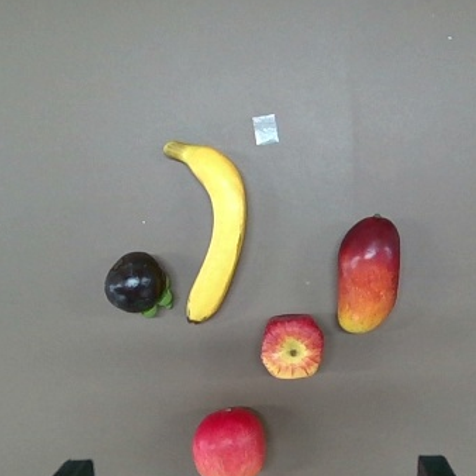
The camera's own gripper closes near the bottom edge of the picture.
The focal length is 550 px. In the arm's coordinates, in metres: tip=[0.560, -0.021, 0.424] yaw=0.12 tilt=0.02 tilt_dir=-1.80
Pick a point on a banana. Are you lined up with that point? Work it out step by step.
Banana: at (213, 169)
Spot straight below the gripper: (288, 279)
Error right in the image: about -0.073 m
Error up in the image: about 0.118 m
Image right, in the arm's axes = (cos(yaw), sin(yaw)) = (cos(0.12), sin(0.12)) = (0.993, 0.120)
Image up, in the arm's axes = (-sin(yaw), cos(yaw)) = (-0.120, 0.993)
Move = error right * image right + error up * image up = -0.073 * (0.993, 0.120) + 0.118 * (-0.120, 0.993) = (-0.087, 0.108) m
New position = tip + move = (0.560, -0.021) + (-0.087, 0.108) = (0.473, 0.087) m
Distance to move = sqrt((-0.087)^2 + 0.108^2) = 0.139 m
Lined up (within 0.02 m)? 0.139 >= 0.02, so no
